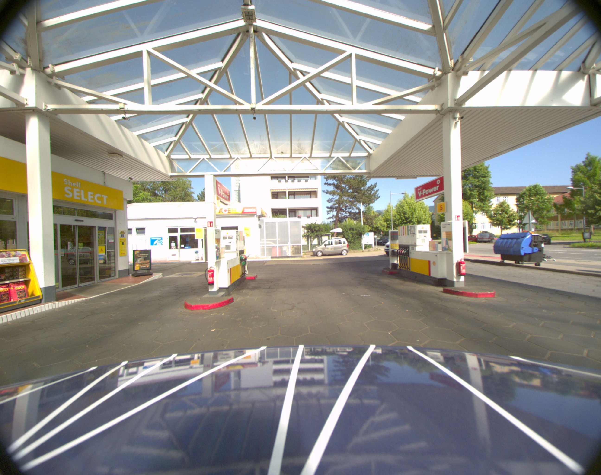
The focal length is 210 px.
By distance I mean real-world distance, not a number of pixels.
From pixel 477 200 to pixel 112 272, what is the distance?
68.0m

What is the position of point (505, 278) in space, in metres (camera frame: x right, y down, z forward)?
(7.35, 1.40, 7.62)

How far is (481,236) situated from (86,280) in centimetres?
4883

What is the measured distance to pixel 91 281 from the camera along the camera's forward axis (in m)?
8.65

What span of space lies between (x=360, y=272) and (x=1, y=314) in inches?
425

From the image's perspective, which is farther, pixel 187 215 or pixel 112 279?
pixel 187 215

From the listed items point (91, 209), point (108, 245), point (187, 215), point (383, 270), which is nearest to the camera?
point (91, 209)

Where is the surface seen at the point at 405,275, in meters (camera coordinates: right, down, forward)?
(4.05, 1.38, 8.25)

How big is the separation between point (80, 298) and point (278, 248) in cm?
1271

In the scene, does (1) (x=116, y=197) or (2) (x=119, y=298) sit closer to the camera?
(2) (x=119, y=298)

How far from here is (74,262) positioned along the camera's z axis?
714cm

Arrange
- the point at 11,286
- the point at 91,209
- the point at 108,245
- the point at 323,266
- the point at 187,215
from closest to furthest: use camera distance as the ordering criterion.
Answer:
the point at 11,286 → the point at 91,209 → the point at 108,245 → the point at 323,266 → the point at 187,215

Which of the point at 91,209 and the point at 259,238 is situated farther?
the point at 259,238

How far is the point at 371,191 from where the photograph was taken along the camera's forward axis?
99.1ft

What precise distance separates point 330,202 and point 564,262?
87.4 feet

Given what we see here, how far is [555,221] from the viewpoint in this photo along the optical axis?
56757 millimetres

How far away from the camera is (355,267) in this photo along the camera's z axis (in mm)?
11901

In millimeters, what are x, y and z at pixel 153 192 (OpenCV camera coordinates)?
(-26665, -8556, 37913)

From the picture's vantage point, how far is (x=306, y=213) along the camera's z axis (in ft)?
120

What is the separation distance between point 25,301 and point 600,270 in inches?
775

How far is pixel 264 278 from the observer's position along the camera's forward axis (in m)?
9.70

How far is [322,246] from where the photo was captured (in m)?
20.0

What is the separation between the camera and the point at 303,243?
74.6ft
